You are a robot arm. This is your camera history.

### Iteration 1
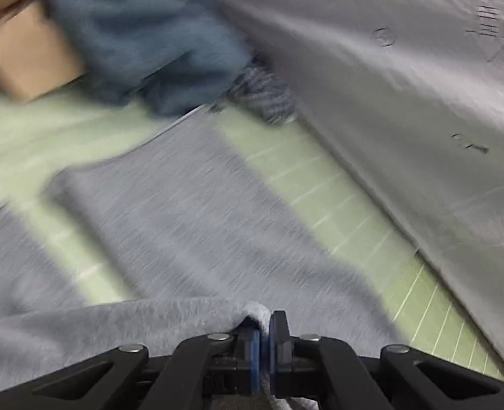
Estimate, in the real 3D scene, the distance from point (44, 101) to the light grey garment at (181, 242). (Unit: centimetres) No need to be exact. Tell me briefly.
It comes to 20 centimetres.

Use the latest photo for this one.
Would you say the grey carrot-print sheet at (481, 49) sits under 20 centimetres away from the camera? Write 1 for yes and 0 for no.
0


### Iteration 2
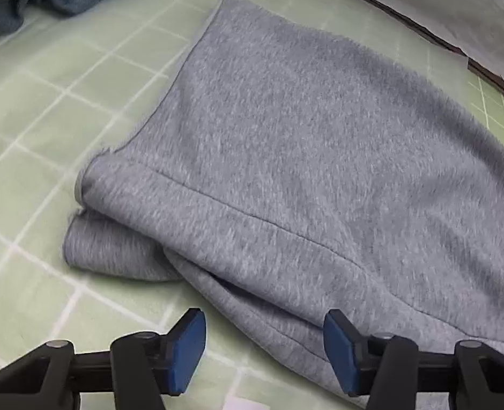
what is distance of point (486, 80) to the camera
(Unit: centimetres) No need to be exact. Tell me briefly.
The camera is 40 centimetres from point (486, 80).

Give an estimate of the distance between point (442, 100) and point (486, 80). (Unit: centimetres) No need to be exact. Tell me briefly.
Approximately 20 centimetres.

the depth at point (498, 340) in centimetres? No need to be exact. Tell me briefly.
Somewhere near 18 centimetres.

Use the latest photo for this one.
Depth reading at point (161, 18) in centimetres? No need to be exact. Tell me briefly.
About 27 centimetres from the camera.

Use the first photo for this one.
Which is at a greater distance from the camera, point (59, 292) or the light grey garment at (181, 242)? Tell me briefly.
The light grey garment at (181, 242), by depth.

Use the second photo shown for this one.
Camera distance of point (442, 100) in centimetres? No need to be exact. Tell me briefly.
Its depth is about 28 centimetres.

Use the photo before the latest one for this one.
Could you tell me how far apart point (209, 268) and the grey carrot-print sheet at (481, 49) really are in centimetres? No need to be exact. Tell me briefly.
Around 43 centimetres.

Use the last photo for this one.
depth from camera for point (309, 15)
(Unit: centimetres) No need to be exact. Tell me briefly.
Maybe 34 centimetres.

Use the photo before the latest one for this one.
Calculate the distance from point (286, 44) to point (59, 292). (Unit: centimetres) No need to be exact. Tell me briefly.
Just about 47 centimetres.

